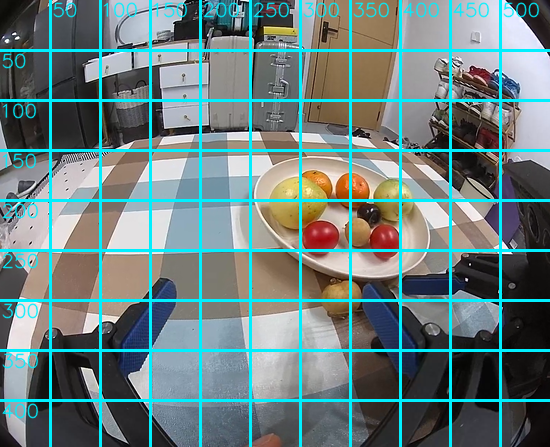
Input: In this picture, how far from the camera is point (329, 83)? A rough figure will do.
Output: Looks like 2.38 m.
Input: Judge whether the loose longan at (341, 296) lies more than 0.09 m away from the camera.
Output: Yes
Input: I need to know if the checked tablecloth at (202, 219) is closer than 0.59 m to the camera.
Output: Yes
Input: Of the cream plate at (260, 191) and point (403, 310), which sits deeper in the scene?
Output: The more distant is the cream plate at (260, 191).
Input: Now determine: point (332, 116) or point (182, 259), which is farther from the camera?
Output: Point (332, 116) lies farther out.
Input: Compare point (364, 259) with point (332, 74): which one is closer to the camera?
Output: Point (364, 259) is the nearer one.
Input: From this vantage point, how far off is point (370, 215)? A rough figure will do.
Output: 0.26 m from the camera.
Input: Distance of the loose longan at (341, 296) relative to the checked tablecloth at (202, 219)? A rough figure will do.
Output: I'd say 0.18 m.
